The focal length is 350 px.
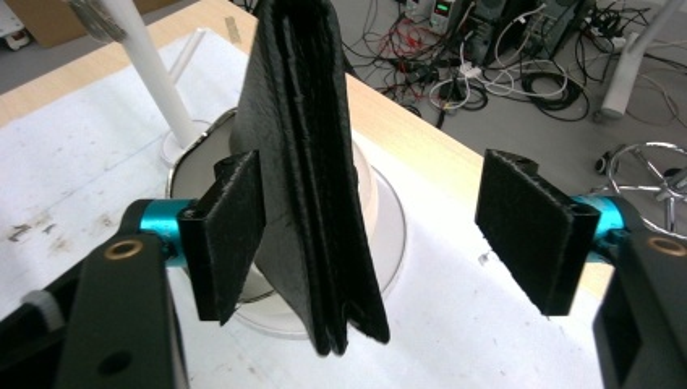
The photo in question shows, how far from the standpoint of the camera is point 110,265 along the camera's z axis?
6.3cm

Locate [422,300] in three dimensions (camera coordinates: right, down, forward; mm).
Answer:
(59, 80, 264)

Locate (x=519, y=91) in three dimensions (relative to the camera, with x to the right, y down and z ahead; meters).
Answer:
(0.646, -0.375, 1.285)

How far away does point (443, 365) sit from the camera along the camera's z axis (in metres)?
0.241

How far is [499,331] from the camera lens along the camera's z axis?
25.2 cm

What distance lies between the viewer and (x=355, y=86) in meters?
0.416

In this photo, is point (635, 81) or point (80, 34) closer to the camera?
point (635, 81)

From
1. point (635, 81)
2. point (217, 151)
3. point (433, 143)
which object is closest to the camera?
point (217, 151)

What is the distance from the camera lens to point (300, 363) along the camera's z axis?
9.52 inches

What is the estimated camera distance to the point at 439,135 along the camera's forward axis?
37.7cm

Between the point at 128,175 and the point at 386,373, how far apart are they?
0.933 feet

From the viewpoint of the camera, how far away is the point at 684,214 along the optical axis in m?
0.960

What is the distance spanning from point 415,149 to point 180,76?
11.05 inches

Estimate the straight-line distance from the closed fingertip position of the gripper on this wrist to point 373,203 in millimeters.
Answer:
101

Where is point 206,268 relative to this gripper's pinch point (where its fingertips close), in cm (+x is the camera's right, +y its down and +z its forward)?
(-3.8, 0.9, -3.8)

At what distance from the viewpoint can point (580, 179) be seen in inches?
42.87

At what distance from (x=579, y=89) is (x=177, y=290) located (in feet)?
4.887

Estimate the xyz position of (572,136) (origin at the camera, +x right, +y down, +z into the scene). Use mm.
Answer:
(774, -192, 1179)

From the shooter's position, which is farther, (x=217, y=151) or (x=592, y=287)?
(x=592, y=287)

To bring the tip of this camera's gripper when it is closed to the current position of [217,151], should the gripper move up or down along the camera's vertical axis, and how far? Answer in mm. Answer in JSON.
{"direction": "up", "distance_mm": 36}

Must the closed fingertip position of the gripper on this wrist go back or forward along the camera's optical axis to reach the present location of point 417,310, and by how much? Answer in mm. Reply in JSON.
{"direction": "forward", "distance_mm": 148}

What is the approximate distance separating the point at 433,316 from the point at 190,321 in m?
0.179

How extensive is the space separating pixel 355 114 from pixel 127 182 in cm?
23.6

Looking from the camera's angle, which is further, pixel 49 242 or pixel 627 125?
pixel 627 125

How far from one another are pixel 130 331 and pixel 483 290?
0.263 meters

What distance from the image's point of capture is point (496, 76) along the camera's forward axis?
4.362ft

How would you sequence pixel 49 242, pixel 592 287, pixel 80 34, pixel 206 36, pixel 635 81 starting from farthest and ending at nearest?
pixel 80 34 > pixel 635 81 > pixel 206 36 > pixel 49 242 > pixel 592 287
